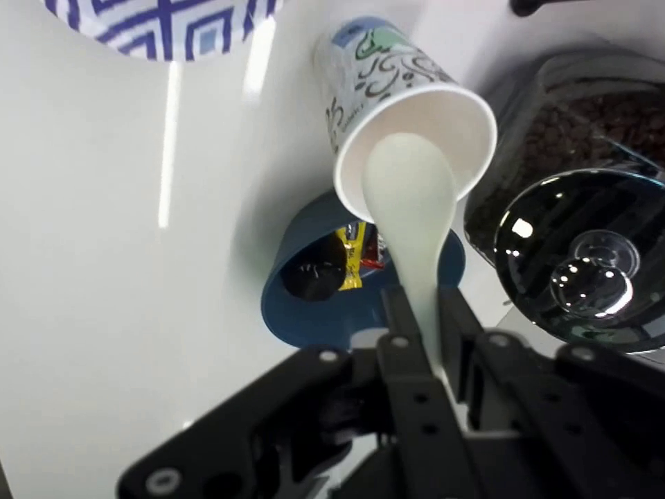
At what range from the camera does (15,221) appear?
380 millimetres

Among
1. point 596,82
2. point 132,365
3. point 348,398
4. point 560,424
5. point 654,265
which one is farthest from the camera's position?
point 132,365

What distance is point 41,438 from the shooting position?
0.622 meters

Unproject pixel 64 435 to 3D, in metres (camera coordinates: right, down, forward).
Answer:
(-0.333, 0.231, 0.630)

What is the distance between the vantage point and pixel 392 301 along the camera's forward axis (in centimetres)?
15.5

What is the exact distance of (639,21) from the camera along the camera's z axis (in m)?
0.373

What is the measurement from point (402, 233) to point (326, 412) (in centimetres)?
8.5

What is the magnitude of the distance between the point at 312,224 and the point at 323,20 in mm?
140

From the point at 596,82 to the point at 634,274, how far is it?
4.93 inches

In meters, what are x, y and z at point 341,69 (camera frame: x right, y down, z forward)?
(0.005, -0.096, 0.271)

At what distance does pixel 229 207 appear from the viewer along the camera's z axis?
42.1 centimetres

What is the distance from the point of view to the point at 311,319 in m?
0.453

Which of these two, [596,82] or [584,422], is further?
[596,82]

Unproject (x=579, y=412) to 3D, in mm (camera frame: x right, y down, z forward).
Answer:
(45, 30, 92)

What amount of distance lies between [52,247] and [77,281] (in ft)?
0.150

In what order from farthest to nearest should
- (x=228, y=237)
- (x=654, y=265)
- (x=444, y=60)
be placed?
(x=228, y=237) → (x=444, y=60) → (x=654, y=265)

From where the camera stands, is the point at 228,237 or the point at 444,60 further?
the point at 228,237

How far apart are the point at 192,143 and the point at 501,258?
9.00 inches

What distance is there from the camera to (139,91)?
1.078 feet

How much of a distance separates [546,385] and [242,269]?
403mm

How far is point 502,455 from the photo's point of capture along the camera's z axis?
9.0 centimetres

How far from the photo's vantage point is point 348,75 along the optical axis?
260 mm

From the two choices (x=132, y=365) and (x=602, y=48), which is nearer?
(x=602, y=48)
